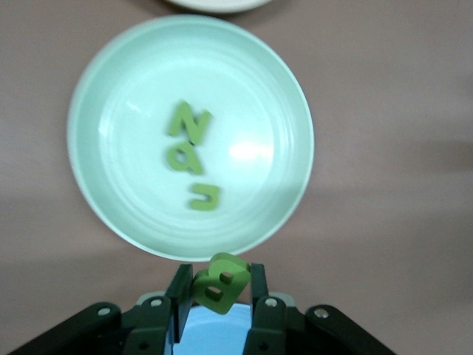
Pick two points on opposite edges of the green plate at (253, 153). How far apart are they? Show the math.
True size ≈ 19.9 cm
Edge pixels: (71, 162), (309, 113)
Size in pixels = √((309 − 71)² + (162 − 113)²) = 243 px
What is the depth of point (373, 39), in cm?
30.4
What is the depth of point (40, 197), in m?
0.23
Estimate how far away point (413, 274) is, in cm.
32.0
